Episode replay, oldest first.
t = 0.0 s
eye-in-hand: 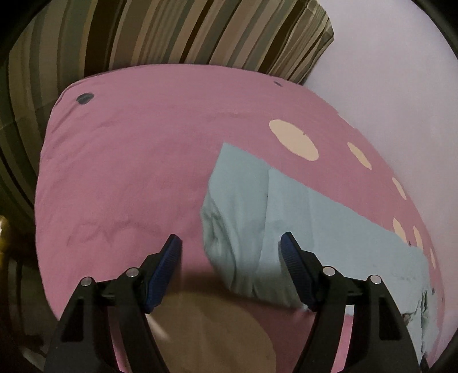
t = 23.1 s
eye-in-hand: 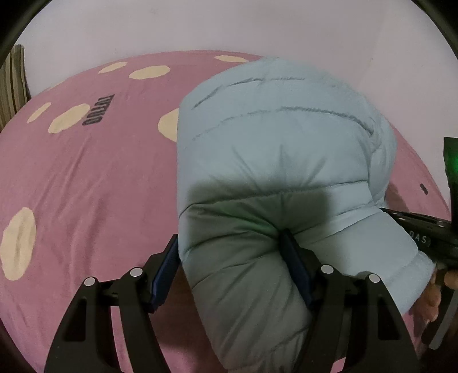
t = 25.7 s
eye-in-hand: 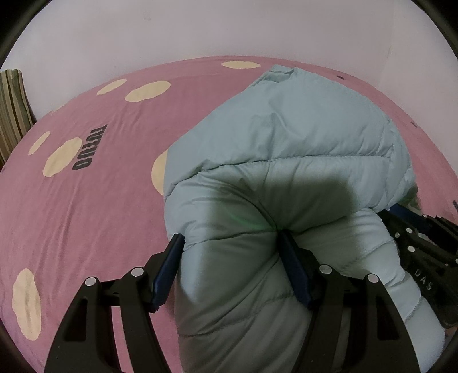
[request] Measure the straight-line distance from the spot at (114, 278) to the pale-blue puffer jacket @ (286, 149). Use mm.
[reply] Approx. 156 mm.
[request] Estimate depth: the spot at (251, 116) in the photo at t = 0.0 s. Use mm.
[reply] Approx. 279 mm.
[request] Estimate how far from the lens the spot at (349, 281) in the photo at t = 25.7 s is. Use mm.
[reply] Approx. 65 mm.
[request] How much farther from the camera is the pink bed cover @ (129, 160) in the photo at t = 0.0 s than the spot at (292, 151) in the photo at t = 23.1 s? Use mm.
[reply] 51 mm.
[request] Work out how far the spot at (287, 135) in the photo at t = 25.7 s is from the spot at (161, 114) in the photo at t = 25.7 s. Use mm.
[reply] Approx. 224 mm.
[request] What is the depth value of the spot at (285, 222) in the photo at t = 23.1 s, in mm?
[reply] Approx. 101 mm.
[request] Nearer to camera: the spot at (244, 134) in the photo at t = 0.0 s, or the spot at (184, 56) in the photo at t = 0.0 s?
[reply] The spot at (244, 134) in the photo at t = 0.0 s.
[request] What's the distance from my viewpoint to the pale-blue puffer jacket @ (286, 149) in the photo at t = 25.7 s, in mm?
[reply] Approx. 91 mm.
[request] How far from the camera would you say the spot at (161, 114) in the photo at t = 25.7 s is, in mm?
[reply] Approx. 241 mm.
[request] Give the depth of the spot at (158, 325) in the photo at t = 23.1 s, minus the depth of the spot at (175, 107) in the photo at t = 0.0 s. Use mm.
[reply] -136 mm.
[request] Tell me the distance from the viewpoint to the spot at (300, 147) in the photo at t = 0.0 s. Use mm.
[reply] Approx. 275 mm.
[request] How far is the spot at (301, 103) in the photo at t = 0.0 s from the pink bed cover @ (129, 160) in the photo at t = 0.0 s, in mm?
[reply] Approx. 508 mm.
